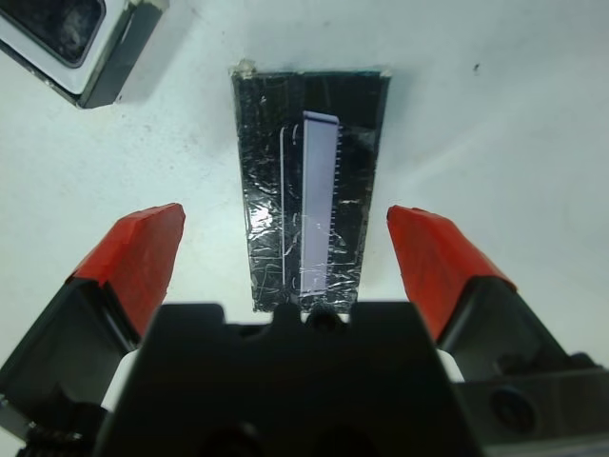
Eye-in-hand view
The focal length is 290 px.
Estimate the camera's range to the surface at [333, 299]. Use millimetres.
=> 160 millimetres
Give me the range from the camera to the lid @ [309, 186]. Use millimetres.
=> 127 millimetres
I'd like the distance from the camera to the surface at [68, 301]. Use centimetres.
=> 6.6 centimetres
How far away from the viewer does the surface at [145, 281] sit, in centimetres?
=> 9.1 centimetres
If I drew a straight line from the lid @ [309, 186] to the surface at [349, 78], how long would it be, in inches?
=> 1.7 inches
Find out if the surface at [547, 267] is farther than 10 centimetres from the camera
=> Yes
